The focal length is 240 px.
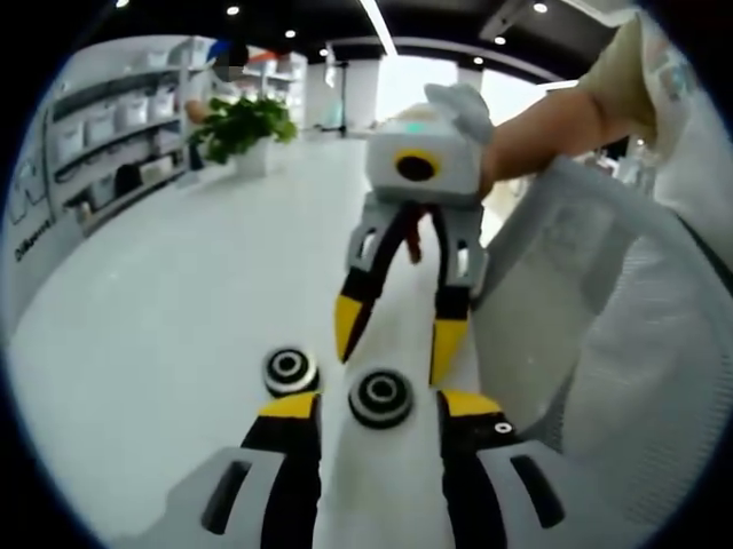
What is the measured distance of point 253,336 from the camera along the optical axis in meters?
0.200

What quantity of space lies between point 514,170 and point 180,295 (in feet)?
1.381

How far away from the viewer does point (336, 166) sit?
2.486 ft

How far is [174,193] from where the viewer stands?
0.638 m

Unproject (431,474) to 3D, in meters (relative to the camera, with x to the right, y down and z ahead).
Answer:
(0.037, 0.124, 0.118)

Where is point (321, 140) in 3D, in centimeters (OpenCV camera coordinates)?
(-39.7, -106.4, 158.4)

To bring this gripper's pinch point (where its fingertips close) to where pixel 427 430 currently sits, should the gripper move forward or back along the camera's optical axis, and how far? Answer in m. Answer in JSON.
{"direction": "forward", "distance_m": 0.028}

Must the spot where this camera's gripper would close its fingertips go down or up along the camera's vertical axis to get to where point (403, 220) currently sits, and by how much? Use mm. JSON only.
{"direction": "up", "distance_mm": 105}

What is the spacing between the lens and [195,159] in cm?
105.8

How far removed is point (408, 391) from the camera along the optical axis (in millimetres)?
151

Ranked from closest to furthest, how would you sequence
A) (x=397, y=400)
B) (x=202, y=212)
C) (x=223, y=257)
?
(x=397, y=400) < (x=223, y=257) < (x=202, y=212)

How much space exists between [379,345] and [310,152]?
44.62 inches

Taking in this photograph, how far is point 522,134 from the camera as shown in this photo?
0.192 metres

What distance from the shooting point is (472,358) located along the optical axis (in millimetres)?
192

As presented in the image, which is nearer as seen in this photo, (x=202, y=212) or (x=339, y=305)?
(x=339, y=305)

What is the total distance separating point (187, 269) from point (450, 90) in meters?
0.371

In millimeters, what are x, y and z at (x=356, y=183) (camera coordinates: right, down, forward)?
(-44, -249, 583)

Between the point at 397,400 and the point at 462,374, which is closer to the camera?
the point at 397,400

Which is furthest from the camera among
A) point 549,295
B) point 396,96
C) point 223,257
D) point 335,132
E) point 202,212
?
point 396,96

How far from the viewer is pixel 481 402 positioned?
0.296 feet

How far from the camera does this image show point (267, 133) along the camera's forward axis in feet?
1.987

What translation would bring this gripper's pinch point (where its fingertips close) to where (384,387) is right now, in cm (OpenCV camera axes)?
(0.3, 1.2, 3.7)

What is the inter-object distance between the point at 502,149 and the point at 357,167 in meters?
0.623

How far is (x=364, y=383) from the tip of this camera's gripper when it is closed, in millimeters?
41

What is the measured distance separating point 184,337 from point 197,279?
4.04 inches

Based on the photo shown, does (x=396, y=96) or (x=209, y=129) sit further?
(x=396, y=96)

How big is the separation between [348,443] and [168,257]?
0.394m
